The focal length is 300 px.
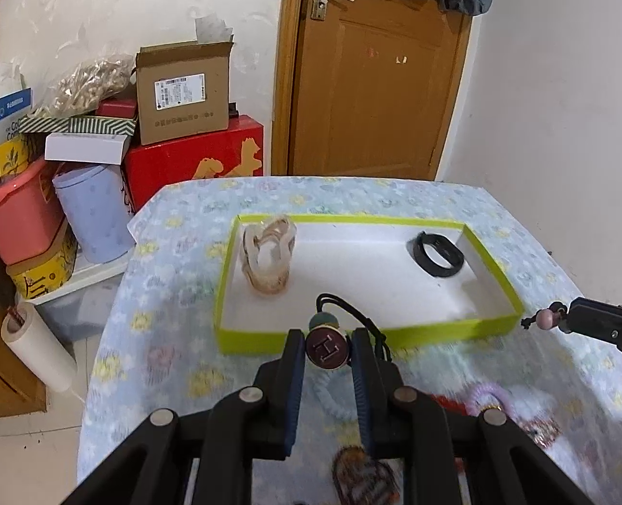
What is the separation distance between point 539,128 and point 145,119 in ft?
4.729

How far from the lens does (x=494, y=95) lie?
106.7cm

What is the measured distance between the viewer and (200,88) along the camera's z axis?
2.081 feet

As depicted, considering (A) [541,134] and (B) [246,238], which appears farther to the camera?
(A) [541,134]

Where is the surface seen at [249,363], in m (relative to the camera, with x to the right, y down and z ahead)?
(-0.048, 0.085, 0.213)

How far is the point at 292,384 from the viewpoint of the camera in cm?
8.5

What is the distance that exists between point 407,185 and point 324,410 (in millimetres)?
404

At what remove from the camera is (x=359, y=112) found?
40.68 inches

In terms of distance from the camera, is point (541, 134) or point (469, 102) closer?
point (541, 134)

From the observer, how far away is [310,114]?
3.126 feet

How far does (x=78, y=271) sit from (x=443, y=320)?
831 mm

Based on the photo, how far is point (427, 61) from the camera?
1.003 m

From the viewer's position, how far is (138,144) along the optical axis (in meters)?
0.650

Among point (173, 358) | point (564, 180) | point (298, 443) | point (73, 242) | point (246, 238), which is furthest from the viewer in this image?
point (564, 180)

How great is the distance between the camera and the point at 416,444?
2.24 inches

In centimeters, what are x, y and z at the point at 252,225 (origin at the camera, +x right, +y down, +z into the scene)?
(-5.6, -2.6, 28.1)

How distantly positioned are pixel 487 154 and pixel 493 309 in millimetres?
1279

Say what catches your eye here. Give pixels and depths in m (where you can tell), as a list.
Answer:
- round brown button hair tie (327, 350)
- bead (544, 318): 0.158 m
- lime-green tray (451, 332): 0.225 m
- black band (437, 254)
